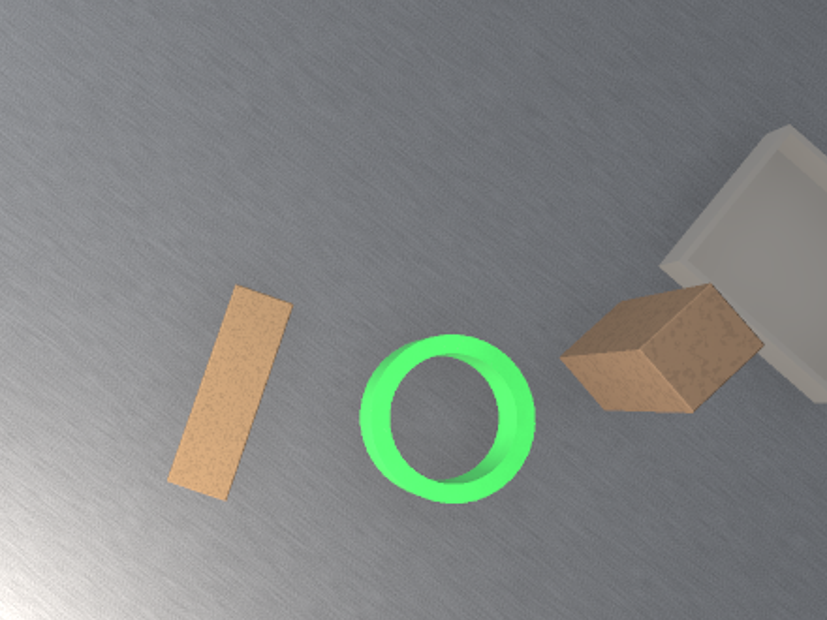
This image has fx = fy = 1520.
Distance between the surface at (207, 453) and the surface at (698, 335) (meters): 0.29
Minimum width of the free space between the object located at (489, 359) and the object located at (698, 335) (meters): 0.04
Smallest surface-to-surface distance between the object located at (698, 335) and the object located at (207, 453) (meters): 0.17
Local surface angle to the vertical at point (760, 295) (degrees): 90
